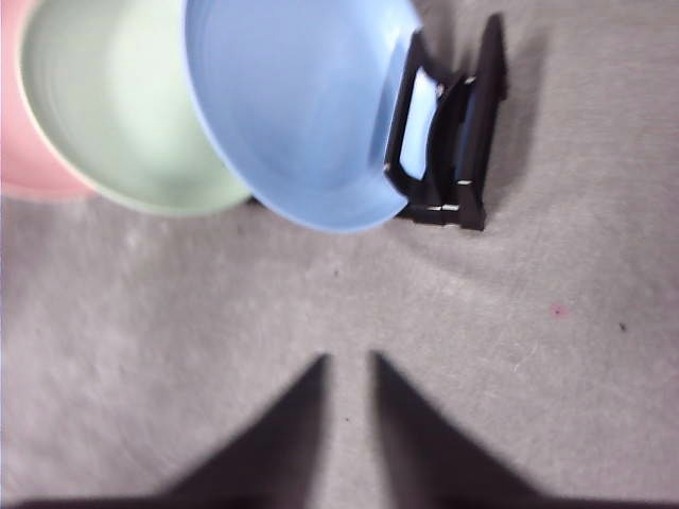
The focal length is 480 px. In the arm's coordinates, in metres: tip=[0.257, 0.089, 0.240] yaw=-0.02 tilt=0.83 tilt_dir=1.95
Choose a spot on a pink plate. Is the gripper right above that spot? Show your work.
Pink plate: at (34, 174)
Going straight down, the gripper lands at: (477, 415)
Error right in the image ≈ -0.325 m
Error up in the image ≈ 0.186 m
Image right, in the arm's axes = (cos(yaw), sin(yaw)) = (cos(-0.02), sin(-0.02)) = (1.000, -0.020)
Image up, in the arm's axes = (-sin(yaw), cos(yaw)) = (0.020, 1.000)
Move = error right × image right + error up × image up = -0.325 × (1.000, -0.020) + 0.186 × (0.020, 1.000) = (-0.321, 0.193) m
New position = tip + move = (0.257, 0.089) + (-0.321, 0.193) = (-0.064, 0.282) m
Distance to move = √((-0.321)² + 0.193²) = 0.375 m
Lined up (within 0.02 m)? 0.375 ≥ 0.02, so no
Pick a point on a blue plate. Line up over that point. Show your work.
Blue plate: at (295, 79)
Going straight down, the gripper lands at: (477, 415)
Error right in the image ≈ -0.081 m
Error up in the image ≈ 0.203 m
Image right, in the arm's axes = (cos(yaw), sin(yaw)) = (cos(-0.02), sin(-0.02)) = (1.000, -0.020)
Image up, in the arm's axes = (-sin(yaw), cos(yaw)) = (0.020, 1.000)
Move = error right × image right + error up × image up = -0.081 × (1.000, -0.020) + 0.203 × (0.020, 1.000) = (-0.077, 0.205) m
New position = tip + move = (0.257, 0.089) + (-0.077, 0.205) = (0.180, 0.294) m
Distance to move = √((-0.077)² + 0.205²) = 0.219 m
Lined up to begin with (within 0.02 m)? 0.219 ≥ 0.02, so no
